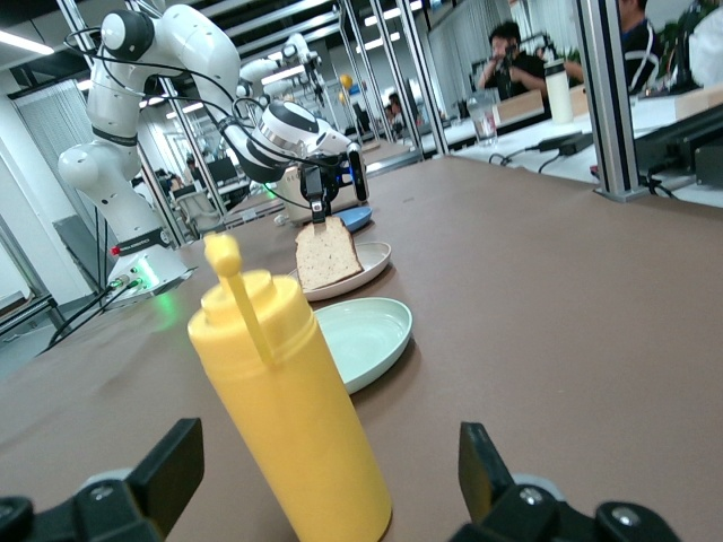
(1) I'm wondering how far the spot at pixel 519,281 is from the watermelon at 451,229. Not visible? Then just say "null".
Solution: null
(2) Give the depth of the mint-green plate at 366,333 relative to the camera. Not visible? Then just say "null".
Solution: I'd estimate 0.502 metres.
(3) Where in the image can you see the yellow squeeze bottle? Not visible? Then just say "null".
Solution: 290,413
(4) Give a pixel on the beige plate, and its distance along the optical axis in metres. Not visible? Then just say "null".
Solution: 373,268, 0.670 metres
